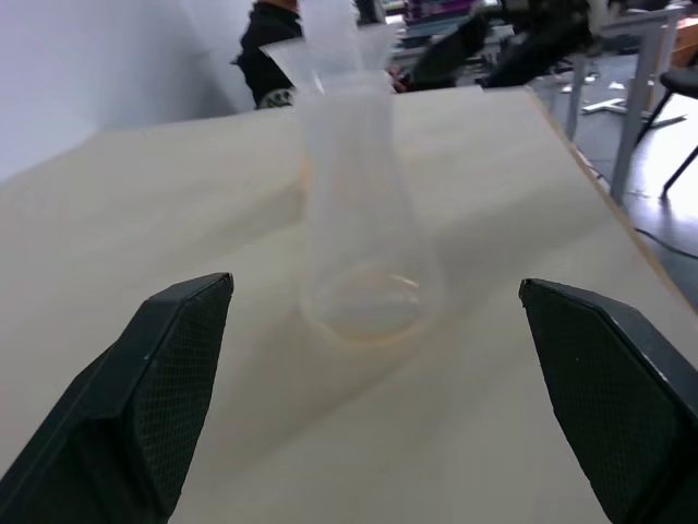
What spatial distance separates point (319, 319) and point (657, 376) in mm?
202

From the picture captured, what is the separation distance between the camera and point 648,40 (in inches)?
37.22

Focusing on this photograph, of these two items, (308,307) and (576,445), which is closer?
(576,445)

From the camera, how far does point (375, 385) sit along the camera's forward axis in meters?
0.207

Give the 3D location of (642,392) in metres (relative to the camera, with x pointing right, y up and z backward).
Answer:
(0.043, -0.019, -0.062)

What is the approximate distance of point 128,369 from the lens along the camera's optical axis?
6.1 centimetres

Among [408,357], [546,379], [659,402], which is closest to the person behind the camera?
[659,402]

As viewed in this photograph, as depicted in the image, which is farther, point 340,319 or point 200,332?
point 340,319

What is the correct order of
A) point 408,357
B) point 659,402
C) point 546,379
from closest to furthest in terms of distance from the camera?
1. point 659,402
2. point 546,379
3. point 408,357

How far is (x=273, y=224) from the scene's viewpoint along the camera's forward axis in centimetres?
37.8

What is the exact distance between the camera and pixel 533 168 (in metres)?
0.402

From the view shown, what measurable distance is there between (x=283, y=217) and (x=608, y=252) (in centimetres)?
25.6

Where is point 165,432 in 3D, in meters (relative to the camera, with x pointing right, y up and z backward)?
(-0.028, -0.026, -0.065)

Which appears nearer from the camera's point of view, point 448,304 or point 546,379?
point 546,379

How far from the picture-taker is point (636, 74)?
38.54 inches

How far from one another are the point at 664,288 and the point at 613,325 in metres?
0.219

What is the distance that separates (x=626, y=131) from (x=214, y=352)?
1219 millimetres

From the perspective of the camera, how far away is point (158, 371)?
0.064 meters

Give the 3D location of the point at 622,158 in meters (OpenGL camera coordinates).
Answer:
(0.678, 0.260, -1.054)

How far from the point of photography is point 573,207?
33.2 centimetres

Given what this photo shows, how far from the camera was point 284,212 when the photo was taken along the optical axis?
1.305 ft

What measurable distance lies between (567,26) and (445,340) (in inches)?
7.97
